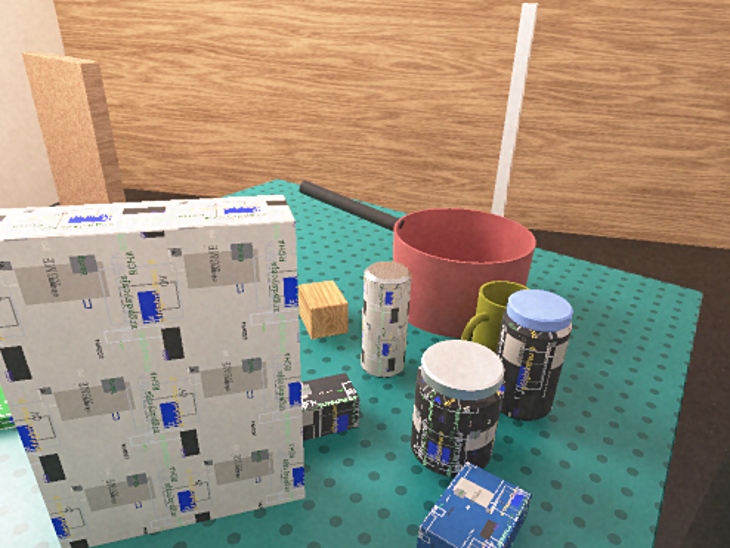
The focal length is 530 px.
### Would the box at column 473, row 525 be more than 30 inches from the camera in this shot?
No.

### Looking at this photo, what's the depth of the spot at column 448, row 358?
Roughly 19.2 inches.

### What is the distance between the jar at column 532, row 352 and the spot at column 470, row 529, measured point to point?
Roughly 7.3 inches.

### Could you estimate how far the pot at column 451, row 238 is from the camera?
Roughly 33.6 inches.

### From where this photo was taken, how far away is the jar at column 532, row 352?
Roughly 20.6 inches.

